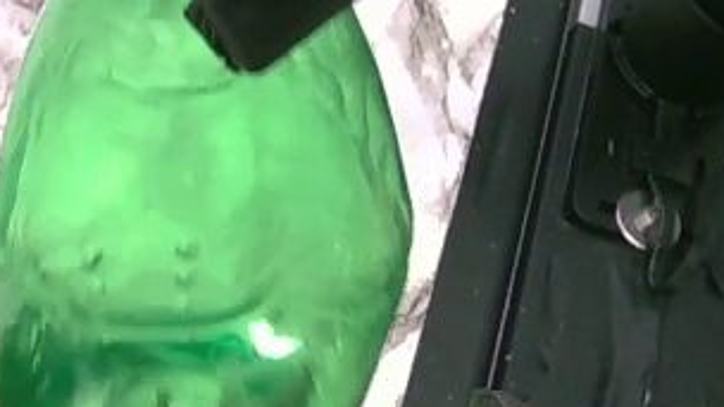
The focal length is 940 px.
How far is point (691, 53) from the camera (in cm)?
39.7
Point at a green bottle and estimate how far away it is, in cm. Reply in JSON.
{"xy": [196, 236], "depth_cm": 10.1}
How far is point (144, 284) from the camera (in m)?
0.102
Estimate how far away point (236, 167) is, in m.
0.100
